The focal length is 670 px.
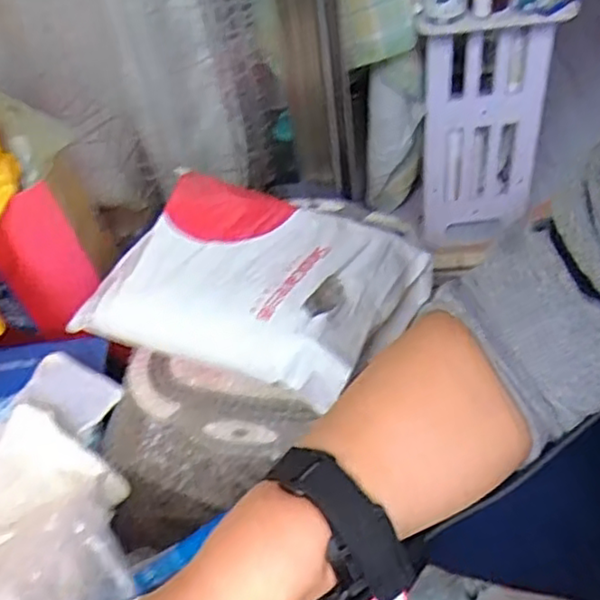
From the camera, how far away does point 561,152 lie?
1.131 meters

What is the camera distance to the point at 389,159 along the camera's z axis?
1131 millimetres

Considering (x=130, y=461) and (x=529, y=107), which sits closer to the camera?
(x=130, y=461)

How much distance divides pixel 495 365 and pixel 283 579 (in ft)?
0.513

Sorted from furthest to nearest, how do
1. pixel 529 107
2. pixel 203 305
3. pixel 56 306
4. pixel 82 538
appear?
pixel 529 107, pixel 56 306, pixel 203 305, pixel 82 538

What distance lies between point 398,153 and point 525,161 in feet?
0.679

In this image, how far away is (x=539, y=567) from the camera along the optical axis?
468 millimetres

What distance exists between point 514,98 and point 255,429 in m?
0.669

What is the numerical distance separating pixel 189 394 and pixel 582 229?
1.587 feet

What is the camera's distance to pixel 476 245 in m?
1.104

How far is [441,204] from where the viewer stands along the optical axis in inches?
44.58

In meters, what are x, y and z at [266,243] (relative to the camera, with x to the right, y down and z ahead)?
(-0.036, -0.059, 0.711)

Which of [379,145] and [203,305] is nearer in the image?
[203,305]

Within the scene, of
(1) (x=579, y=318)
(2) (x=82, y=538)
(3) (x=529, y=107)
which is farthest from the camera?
(3) (x=529, y=107)

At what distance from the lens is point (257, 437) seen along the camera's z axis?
66.1 cm

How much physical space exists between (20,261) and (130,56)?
12.31 inches

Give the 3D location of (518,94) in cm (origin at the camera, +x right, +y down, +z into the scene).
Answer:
(33.0, -31.0, 101.1)

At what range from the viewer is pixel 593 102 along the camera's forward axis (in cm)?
113.5

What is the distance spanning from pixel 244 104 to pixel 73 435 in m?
0.551

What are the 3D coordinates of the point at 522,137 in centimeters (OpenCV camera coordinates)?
(35.4, -25.8, 106.2)

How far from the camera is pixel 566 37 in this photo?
0.980m

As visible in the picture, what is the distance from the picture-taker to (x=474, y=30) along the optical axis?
90.1 centimetres

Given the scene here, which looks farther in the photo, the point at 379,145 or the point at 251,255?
the point at 379,145
